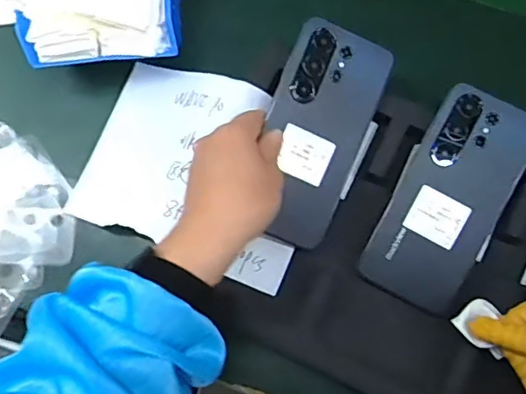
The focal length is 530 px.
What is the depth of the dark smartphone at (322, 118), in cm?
41.2
